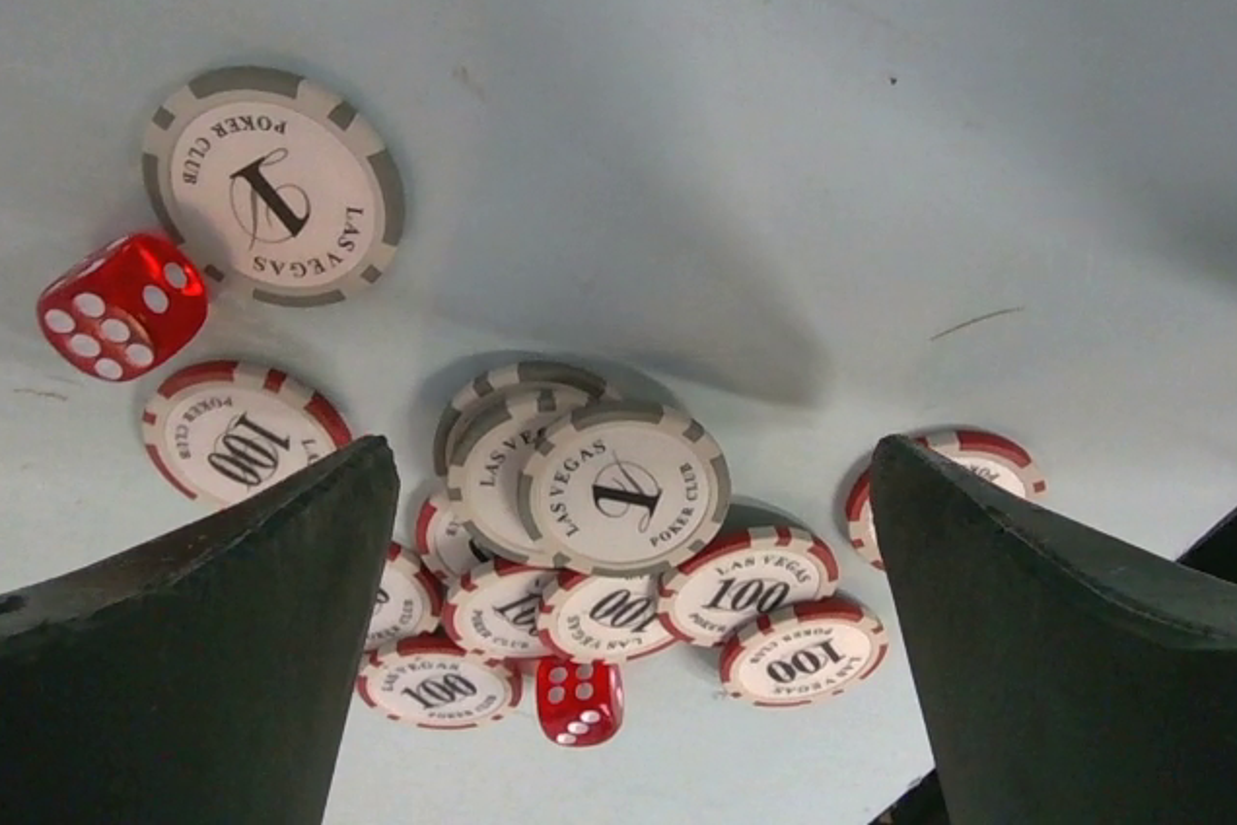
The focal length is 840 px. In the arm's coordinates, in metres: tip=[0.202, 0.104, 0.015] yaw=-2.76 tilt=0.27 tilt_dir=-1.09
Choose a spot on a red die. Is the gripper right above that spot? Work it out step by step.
Red die: at (121, 308)
Spot straight below the gripper: (631, 448)
Gap right in the picture ~ -0.076 m
Gap up in the picture ~ 0.035 m
Picture right, in the arm's axes = (cos(yaw), sin(yaw)) = (cos(-2.76), sin(-2.76)) = (-0.928, -0.372)
Picture up, in the arm's axes = (-sin(yaw), cos(yaw)) = (0.372, -0.928)
Move = gap right * picture right + gap up * picture up = -0.076 * (-0.928, -0.372) + 0.035 * (0.372, -0.928) = (0.084, -0.004) m
New position = tip + move = (0.202, 0.104) + (0.084, -0.004) = (0.286, 0.100) m
Distance to move = sqrt(0.084**2 + (-0.004)**2) = 0.084 m
Lined up (within 0.02 m)? 0.084 >= 0.02, so no
